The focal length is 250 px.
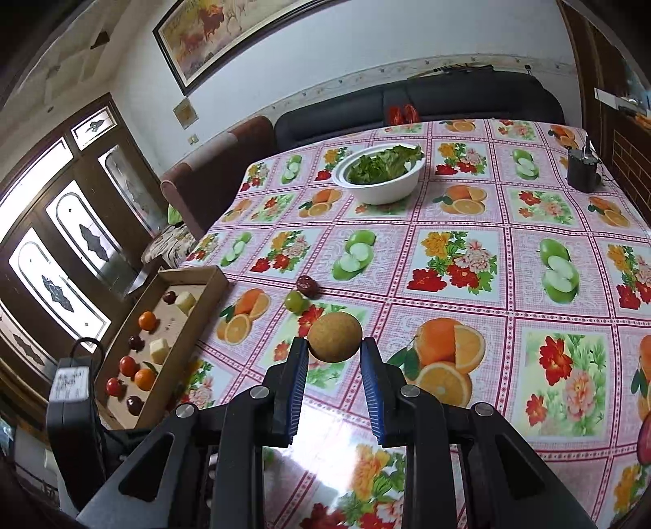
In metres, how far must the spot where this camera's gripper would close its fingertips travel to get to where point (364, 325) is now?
0.117

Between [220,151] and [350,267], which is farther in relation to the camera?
[220,151]

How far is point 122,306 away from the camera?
2314 mm

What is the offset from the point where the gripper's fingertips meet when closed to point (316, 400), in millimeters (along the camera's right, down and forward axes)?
(-15, 70, 75)

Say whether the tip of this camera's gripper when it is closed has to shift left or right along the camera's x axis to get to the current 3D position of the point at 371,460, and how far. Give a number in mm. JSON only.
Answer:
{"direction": "right", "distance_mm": 28}

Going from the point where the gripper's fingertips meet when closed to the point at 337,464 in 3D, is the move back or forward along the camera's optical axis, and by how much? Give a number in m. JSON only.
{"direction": "forward", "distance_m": 0.028}

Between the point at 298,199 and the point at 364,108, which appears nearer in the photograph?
the point at 298,199

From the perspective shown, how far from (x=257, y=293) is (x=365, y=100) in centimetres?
140.0

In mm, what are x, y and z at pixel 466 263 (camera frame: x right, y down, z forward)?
(144, -18, 242)

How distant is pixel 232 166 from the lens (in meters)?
1.454

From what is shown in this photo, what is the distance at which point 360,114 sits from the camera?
123.2cm

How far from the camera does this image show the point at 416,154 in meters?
0.323

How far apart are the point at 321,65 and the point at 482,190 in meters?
1.634

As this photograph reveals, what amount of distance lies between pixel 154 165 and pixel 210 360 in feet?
11.886

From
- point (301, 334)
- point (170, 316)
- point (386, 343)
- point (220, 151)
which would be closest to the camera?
point (386, 343)

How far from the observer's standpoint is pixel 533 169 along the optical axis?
0.963 feet

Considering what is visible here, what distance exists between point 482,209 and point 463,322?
176 millimetres

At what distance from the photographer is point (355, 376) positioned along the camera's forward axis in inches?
8.21

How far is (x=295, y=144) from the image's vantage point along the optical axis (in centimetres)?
151.6

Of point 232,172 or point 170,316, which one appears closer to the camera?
point 170,316

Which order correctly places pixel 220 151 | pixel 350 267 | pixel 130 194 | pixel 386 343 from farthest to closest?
1. pixel 130 194
2. pixel 220 151
3. pixel 350 267
4. pixel 386 343

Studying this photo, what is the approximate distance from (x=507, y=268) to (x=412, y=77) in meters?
1.479

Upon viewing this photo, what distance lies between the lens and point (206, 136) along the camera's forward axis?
1.990 metres

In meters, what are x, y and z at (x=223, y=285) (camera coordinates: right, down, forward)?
(-0.170, 0.008, 0.368)

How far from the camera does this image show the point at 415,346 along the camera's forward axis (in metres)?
0.206

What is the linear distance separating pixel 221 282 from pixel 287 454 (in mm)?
274

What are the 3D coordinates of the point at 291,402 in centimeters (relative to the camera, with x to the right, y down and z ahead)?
(-1.3, 4.0, 7.4)
